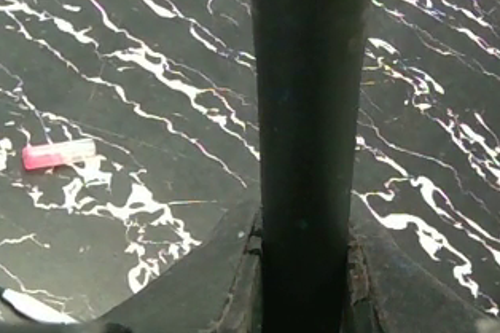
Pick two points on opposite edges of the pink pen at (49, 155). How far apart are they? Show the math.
Real size ≈ 4.0 cm
Edge pixels: (22, 159), (95, 150)
Size in the image = √((95 - 22)² + (159 - 150)²) = 74 px
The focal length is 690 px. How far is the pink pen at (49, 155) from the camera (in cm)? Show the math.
Depth = focal length · real size / size in the image = 690 · 4.0 / 74 = 37.3 cm
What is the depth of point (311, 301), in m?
0.11
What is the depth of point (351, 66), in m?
0.09
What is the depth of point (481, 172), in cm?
54.2
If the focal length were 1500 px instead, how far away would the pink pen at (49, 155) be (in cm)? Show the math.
Depth = focal length · real size / size in the image = 1500 · 4.0 / 74 = 81.1 cm
